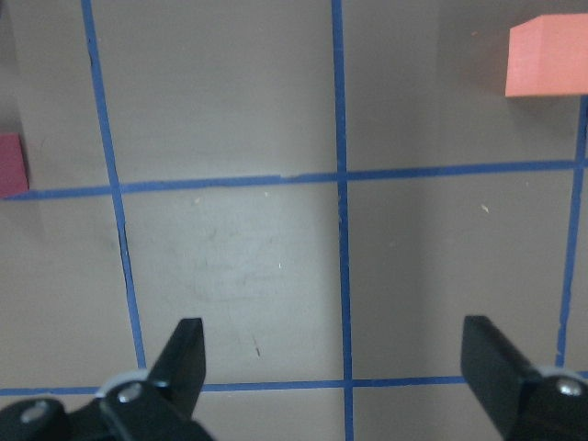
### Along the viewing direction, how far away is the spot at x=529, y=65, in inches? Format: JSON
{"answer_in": 14.7}

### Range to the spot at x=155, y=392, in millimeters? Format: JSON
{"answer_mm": 101}

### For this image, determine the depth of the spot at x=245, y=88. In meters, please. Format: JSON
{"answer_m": 0.423}

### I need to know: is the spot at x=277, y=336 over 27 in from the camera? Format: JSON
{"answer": false}

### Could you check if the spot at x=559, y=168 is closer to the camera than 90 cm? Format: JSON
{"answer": true}

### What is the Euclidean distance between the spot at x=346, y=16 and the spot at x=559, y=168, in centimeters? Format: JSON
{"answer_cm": 26.1}

